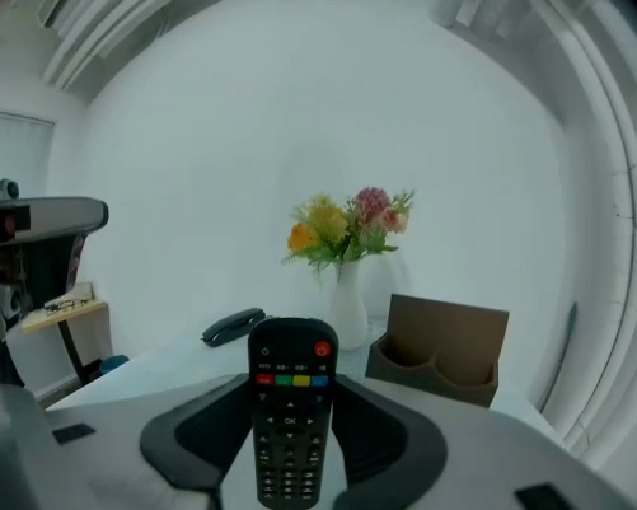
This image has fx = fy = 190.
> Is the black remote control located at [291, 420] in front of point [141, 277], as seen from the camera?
Yes.
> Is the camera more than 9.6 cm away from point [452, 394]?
Yes.
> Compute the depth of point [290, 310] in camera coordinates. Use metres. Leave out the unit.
0.636
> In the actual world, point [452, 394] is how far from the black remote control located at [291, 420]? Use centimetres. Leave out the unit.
19.7
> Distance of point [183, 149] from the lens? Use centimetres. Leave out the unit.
66.4
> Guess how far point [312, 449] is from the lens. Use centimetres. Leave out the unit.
7.5
